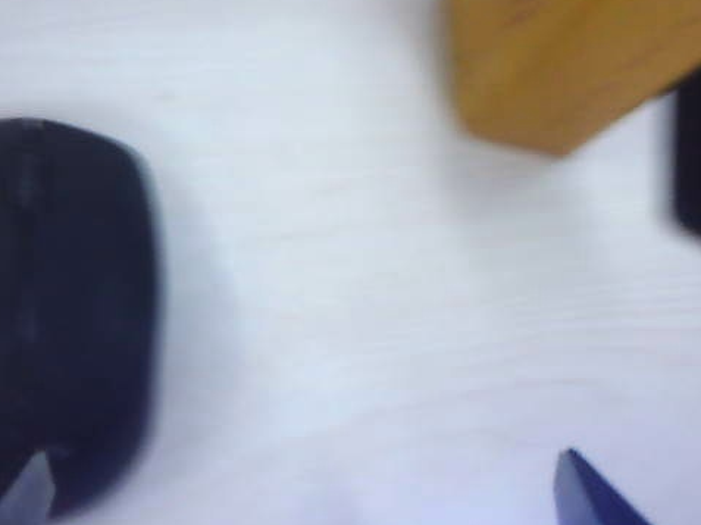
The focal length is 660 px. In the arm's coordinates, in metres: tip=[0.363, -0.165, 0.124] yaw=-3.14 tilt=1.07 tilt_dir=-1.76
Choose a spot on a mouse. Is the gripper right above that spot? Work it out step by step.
Mouse: pixel (19, 271)
Going straight down, the gripper lands at: (200, 512)
Offset right in the picture ~ -0.051 m
Offset up in the picture ~ 0.043 m
Picture right, in the arm's axes = (cos(yaw), sin(yaw)) = (cos(-3.14), sin(-3.14)) = (-1.000, -0.002)
Picture up, in the arm's axes = (-sin(yaw), cos(yaw)) = (0.002, -1.000)
Move = offset right * picture right + offset up * picture up = -0.051 * (-1.000, -0.002) + 0.043 * (0.002, -1.000) = (0.051, -0.043) m
Goal = tip + move = (0.363, -0.165) + (0.051, -0.043) = (0.414, -0.208) m
Distance to move = sqrt(0.051**2 + (-0.043)**2) = 0.067 m
Lined up (within 0.02 m)? 0.067 >= 0.02, so no
